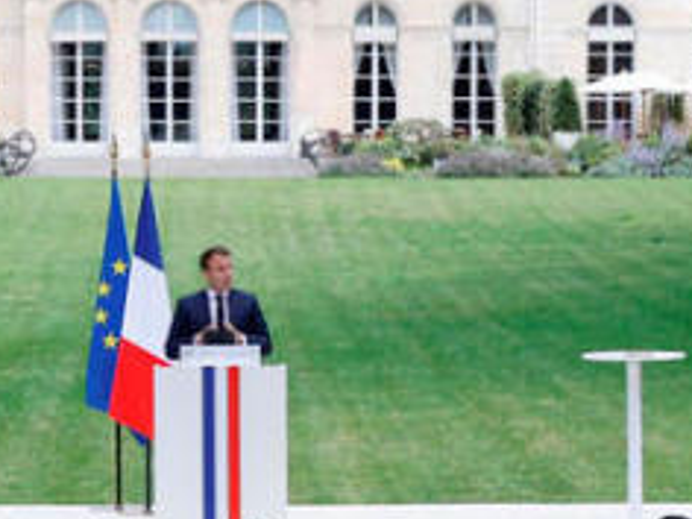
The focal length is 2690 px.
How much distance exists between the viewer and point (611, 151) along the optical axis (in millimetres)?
48282

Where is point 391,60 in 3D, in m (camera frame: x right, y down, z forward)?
(0.93, -4.12, 55.83)

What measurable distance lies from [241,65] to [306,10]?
1741mm

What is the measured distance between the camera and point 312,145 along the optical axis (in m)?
51.0

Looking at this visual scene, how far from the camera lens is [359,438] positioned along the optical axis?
18830 mm

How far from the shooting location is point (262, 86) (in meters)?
55.4

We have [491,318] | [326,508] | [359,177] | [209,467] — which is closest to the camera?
[209,467]

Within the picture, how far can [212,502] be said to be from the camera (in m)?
12.6

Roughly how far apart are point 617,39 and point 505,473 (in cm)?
3975

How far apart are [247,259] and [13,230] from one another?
13.3 ft

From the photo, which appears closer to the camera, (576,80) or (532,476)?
(532,476)

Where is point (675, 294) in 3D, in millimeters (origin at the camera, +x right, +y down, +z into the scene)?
(3427, 369, 28266)

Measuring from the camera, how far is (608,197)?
40.6 meters

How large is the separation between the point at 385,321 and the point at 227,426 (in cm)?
1371

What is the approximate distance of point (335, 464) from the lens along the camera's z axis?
17646 millimetres

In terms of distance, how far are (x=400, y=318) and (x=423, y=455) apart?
8.50m

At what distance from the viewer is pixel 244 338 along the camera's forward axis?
13.8m

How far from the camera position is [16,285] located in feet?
94.6

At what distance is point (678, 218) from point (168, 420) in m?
25.5

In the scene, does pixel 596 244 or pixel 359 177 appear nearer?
pixel 596 244

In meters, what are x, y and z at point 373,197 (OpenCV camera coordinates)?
(0.41, -0.91, 40.14)

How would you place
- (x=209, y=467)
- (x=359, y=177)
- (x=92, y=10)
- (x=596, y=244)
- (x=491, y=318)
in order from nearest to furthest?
(x=209, y=467) < (x=491, y=318) < (x=596, y=244) < (x=359, y=177) < (x=92, y=10)

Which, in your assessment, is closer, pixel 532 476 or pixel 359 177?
pixel 532 476
